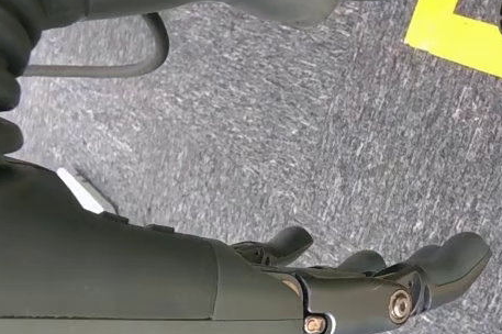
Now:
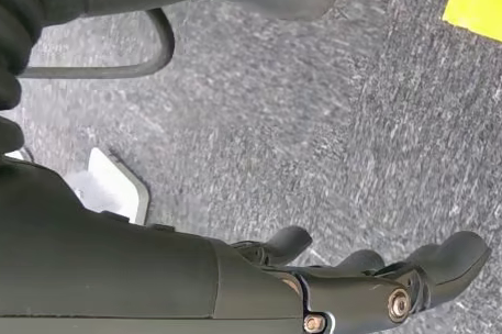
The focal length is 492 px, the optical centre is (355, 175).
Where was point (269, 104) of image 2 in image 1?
[238, 124]
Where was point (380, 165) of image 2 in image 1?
[347, 182]
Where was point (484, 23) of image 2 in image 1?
[443, 46]
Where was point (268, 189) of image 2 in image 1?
[237, 207]
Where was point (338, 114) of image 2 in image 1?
[306, 133]
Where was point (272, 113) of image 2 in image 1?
[241, 132]
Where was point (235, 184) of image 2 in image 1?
[204, 202]
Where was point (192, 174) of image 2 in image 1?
[161, 193]
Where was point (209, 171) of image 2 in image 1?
[178, 190]
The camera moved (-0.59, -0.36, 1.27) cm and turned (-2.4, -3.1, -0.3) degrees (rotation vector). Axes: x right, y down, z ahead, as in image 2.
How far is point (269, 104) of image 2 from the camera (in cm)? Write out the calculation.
In image 1: (238, 124)
Lens distortion: small
With the camera's turn undone = (238, 124) rotated by (2.4, 3.1, 0.3) degrees = (266, 103)
Disparity in x = 266 - 269 = -3 px, too small to triangulate
Depth ≈ 53.3 cm
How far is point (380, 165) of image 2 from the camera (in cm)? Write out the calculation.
In image 1: (347, 182)
Lens distortion: small
With the camera's turn undone = (347, 182) rotated by (2.4, 3.1, 0.3) degrees = (374, 161)
Disparity in x = 374 - 380 = -6 px, too small to triangulate
Depth ≈ 46.2 cm
